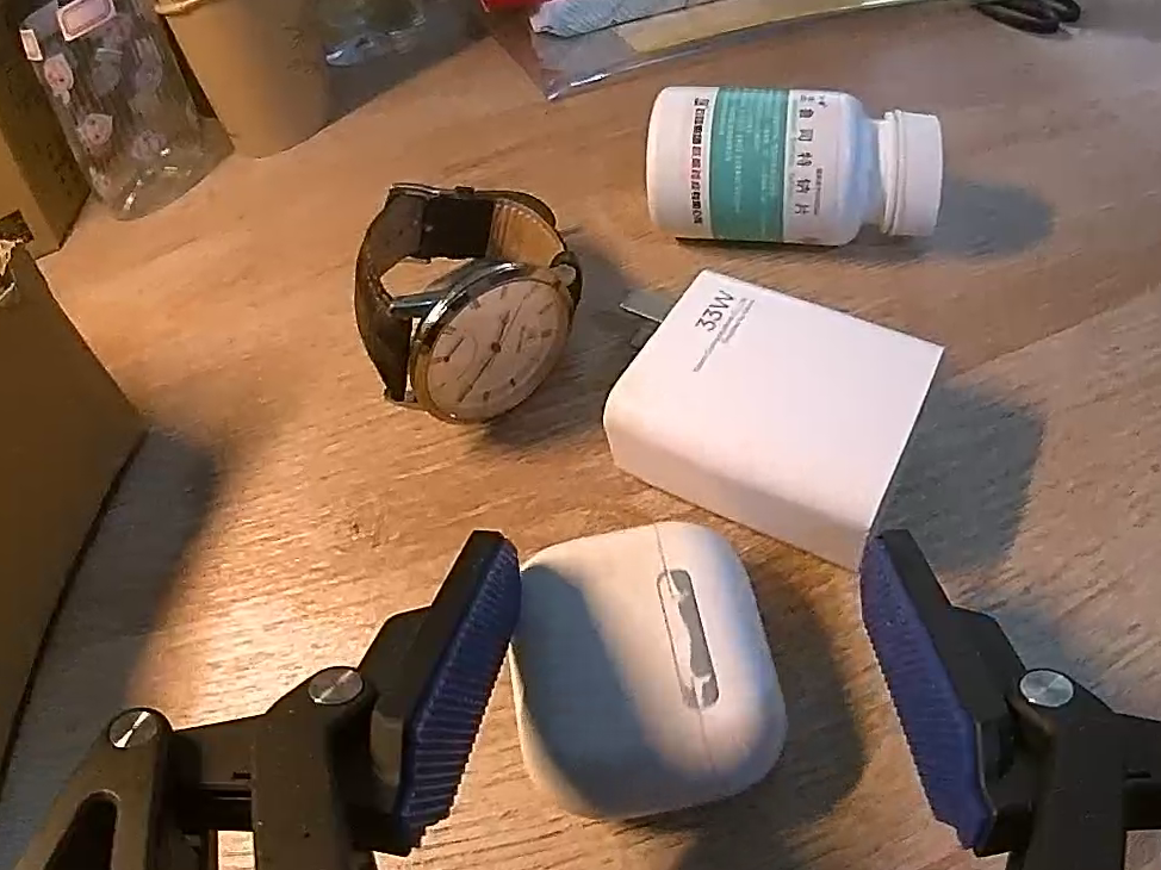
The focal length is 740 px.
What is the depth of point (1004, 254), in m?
0.201
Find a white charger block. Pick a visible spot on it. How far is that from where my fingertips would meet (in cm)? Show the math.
Where the fingertips would meet: pixel (695, 552), depth ≈ 12.9 cm
White charger block: pixel (762, 406), depth ≈ 13.8 cm
Forward = object depth - fingertip depth = 13.8 - 12.9 = 0.9 cm
Right of the fingertips ≈ 1.3 cm
Down from the fingertips ≈ -2.6 cm
Total distance = √(forward² + right² + down²) = √(0.9² + 1.3² + (-2.6)²) = 3.0 cm
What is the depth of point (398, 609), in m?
0.141
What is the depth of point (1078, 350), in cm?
17.5
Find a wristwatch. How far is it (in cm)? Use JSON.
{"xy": [464, 348], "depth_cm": 15.1}
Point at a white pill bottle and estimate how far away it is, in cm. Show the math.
Pixel: (743, 165)
Opposite edges: (646, 158), (942, 175)
Span in pixels = √((942 - 646)² + (175 - 158)²) = 296 px
Real span ≈ 7.7 cm
Depth = focal length · real span / span in pixels = 740 · 7.7 / 296 = 19.2 cm
